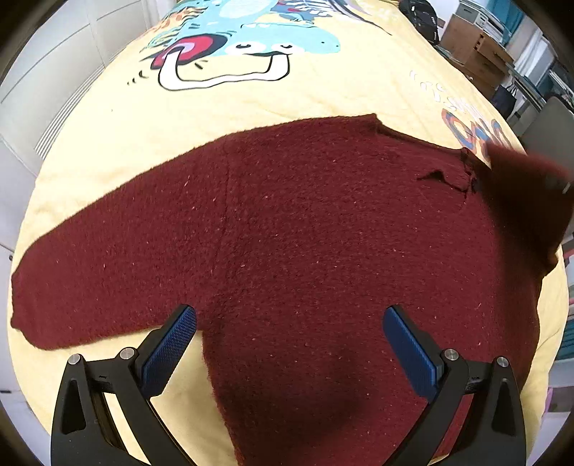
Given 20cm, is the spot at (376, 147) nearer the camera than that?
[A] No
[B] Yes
A
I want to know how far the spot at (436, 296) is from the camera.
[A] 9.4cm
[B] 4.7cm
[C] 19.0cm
C
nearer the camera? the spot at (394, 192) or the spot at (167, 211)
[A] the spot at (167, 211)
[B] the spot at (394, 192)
A
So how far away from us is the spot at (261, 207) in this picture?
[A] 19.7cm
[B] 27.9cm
A
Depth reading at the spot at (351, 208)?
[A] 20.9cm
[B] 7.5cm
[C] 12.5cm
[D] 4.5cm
A
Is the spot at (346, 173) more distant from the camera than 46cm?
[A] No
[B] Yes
A
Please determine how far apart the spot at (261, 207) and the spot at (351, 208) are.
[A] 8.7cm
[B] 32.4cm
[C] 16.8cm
A
